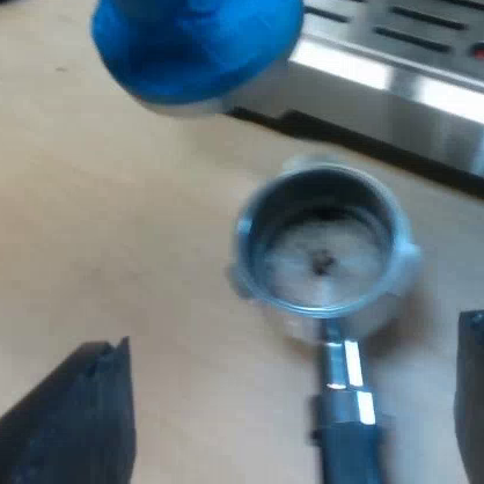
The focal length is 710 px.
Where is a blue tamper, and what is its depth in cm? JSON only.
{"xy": [196, 21], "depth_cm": 14.9}
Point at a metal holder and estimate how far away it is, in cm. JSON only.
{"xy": [320, 247], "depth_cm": 26.2}
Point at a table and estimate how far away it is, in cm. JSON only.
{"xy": [39, 229], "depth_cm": 35.0}
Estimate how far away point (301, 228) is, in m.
0.27
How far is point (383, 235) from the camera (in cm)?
25.9
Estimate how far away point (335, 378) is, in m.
0.24
